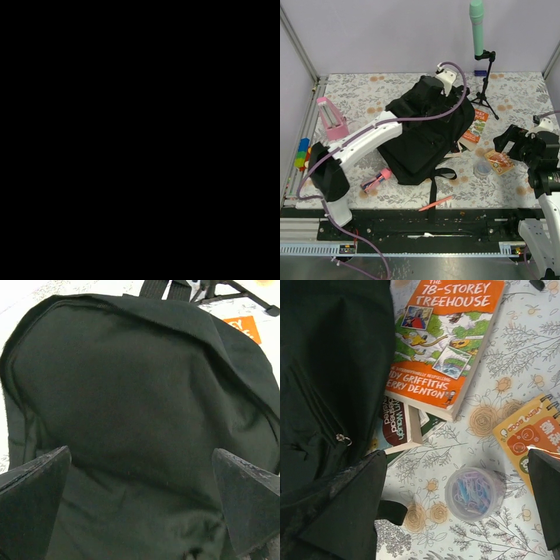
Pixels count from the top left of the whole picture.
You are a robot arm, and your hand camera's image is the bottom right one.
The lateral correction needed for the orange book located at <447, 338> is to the left.
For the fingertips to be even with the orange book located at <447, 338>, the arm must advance 0.221 m.
